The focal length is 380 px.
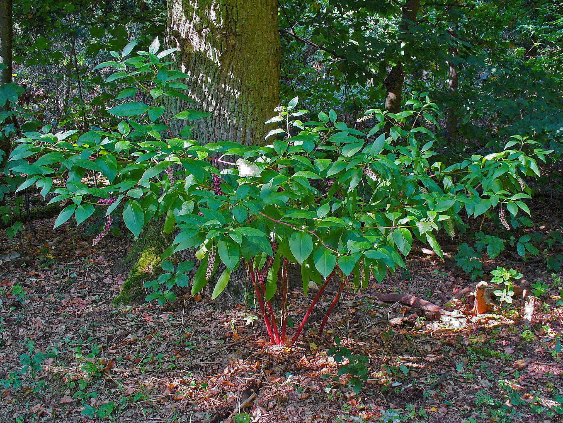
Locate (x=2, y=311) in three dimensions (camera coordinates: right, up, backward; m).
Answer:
(-1.81, -0.65, -2.48)

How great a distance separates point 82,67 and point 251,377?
749 cm

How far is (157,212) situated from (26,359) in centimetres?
129

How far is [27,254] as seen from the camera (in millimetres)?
3180

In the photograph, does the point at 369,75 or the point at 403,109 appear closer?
the point at 369,75

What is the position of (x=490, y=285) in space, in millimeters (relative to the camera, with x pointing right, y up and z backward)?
(1621, -570, -2965)

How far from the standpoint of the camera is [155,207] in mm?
1432

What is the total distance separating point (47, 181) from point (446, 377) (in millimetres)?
2120

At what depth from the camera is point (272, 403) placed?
1888 millimetres

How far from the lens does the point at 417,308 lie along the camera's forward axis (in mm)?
2750

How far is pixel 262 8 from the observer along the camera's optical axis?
2416 millimetres

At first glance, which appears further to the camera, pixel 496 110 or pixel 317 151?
pixel 496 110

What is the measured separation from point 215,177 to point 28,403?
4.68 feet

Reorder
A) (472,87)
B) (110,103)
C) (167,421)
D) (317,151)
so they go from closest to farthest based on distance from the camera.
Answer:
1. (167,421)
2. (317,151)
3. (472,87)
4. (110,103)

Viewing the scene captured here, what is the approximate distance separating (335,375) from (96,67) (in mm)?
1853

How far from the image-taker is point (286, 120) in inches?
71.1

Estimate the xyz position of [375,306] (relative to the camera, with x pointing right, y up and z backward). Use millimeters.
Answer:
(677, -684, -2746)

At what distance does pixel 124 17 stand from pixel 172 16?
1768 millimetres

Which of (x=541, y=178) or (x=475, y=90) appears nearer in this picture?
(x=475, y=90)

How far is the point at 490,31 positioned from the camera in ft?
14.1

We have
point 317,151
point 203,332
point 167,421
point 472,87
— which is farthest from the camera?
point 472,87

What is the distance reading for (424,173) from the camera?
6.38ft

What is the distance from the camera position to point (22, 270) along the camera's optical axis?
2.97 m
